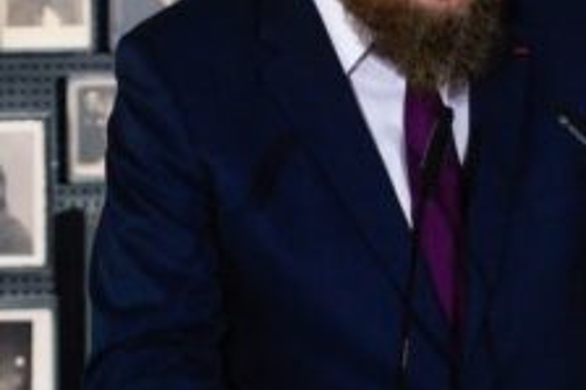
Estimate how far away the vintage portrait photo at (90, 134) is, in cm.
951.8
